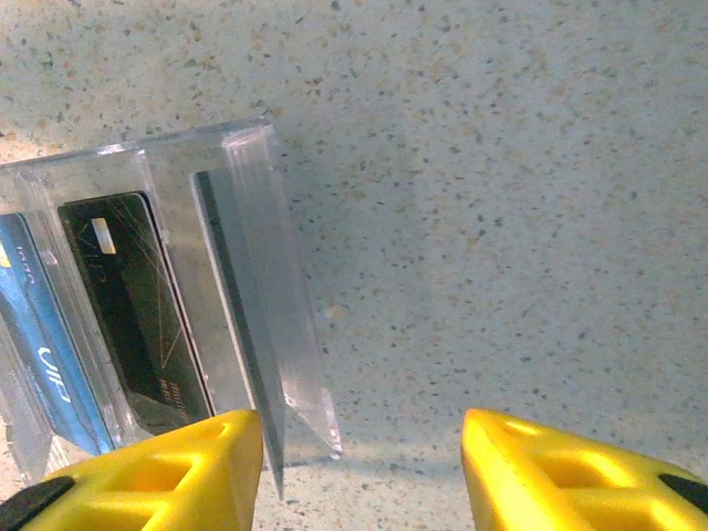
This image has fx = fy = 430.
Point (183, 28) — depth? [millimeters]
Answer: Point (183, 28) sits about 152mm away.
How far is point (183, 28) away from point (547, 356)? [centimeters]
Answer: Estimated: 21.3cm.
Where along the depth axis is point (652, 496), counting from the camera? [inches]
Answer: Roughly 2.3in.
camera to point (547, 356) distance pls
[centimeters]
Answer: Approximately 21.6cm.
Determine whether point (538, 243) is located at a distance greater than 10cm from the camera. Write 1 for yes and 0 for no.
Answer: 1
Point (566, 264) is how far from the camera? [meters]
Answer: Close to 0.205m.
